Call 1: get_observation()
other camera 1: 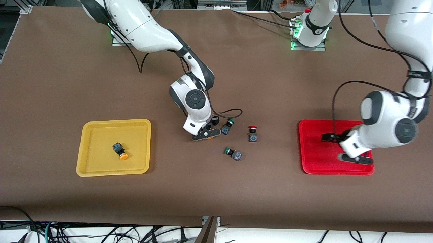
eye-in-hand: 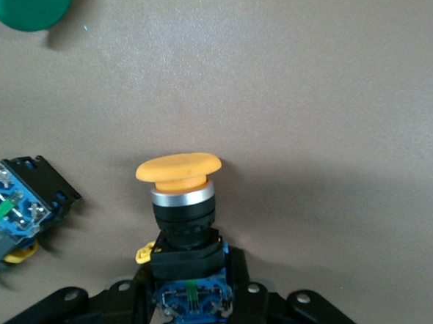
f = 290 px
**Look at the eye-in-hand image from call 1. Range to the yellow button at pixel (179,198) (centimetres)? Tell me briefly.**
11.8cm.

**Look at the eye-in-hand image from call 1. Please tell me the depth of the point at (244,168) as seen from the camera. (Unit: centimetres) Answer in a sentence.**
I'd say 14.7cm.

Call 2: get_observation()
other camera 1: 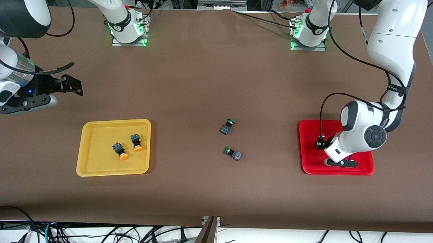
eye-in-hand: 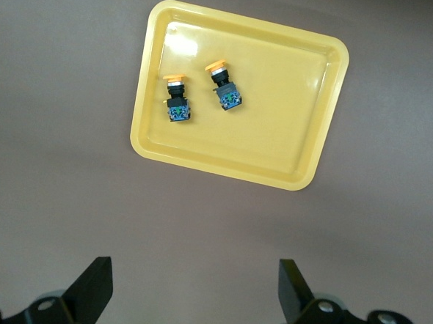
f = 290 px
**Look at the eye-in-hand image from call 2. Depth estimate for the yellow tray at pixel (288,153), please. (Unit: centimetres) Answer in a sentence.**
The depth is 52.4cm.

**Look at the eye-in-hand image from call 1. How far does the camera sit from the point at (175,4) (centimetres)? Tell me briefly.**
Looks like 13.8cm.

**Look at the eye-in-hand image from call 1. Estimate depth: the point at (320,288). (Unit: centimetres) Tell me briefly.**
About 15.4cm.

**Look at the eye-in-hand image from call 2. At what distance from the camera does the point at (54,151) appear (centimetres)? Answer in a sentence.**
It's 54.1cm away.

